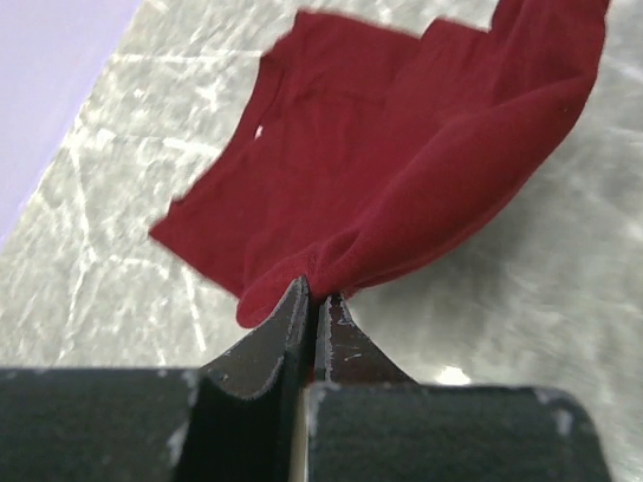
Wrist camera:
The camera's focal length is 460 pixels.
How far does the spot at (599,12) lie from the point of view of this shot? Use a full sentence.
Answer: The camera sees the spot at (599,12) at a depth of 16.2 centimetres.
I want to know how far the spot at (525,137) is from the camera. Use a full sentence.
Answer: Looking through the camera, the spot at (525,137) is about 16.4 centimetres away.
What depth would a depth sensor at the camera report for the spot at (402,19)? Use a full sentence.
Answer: The distance from the camera to the spot at (402,19) is 39.3 centimetres.
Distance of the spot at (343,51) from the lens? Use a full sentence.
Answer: The distance between the lens and the spot at (343,51) is 39.3 centimetres.
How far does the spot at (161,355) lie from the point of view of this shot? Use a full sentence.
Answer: The depth of the spot at (161,355) is 40.5 centimetres.
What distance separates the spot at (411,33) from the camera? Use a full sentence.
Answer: As far as I can tell, the spot at (411,33) is 37.6 centimetres from the camera.
